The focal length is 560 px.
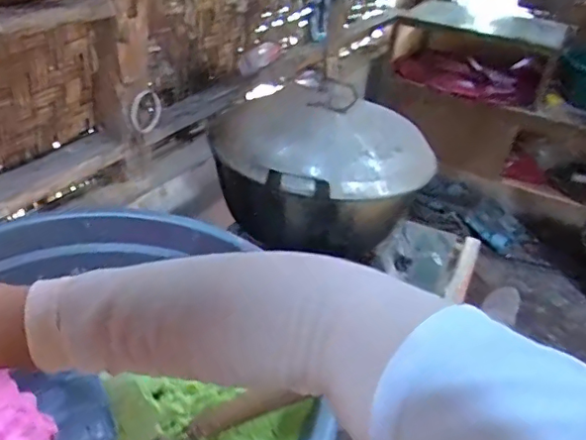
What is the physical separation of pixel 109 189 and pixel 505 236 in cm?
197.4

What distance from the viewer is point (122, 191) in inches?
48.65

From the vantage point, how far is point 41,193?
3.410 ft

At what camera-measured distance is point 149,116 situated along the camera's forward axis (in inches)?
48.35

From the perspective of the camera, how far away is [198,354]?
29.0cm

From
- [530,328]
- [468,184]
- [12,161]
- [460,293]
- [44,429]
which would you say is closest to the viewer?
[44,429]

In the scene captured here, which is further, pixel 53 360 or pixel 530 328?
pixel 530 328

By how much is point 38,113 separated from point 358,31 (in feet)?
4.932

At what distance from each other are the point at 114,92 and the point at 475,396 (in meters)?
1.081

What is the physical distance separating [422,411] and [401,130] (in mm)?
919

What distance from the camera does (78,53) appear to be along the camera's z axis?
1.096 meters

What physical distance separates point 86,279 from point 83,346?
0.037 m

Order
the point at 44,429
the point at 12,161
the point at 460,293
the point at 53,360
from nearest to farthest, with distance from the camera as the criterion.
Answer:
the point at 53,360
the point at 44,429
the point at 12,161
the point at 460,293

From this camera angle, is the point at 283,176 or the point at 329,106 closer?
the point at 283,176

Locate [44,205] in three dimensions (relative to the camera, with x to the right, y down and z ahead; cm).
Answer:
(-52.9, -3.1, 116.1)

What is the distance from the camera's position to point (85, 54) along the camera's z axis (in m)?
1.109

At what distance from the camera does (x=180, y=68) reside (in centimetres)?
140.6

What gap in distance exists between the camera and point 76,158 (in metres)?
1.134

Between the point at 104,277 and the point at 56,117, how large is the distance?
919 mm

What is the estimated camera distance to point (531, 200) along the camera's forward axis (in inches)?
91.79

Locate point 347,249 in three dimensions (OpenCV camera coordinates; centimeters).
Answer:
(10.6, 5.6, 108.1)

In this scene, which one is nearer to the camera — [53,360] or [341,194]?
[53,360]

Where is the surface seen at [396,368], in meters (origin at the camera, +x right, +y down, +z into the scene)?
(0.045, 0.065, 0.246)
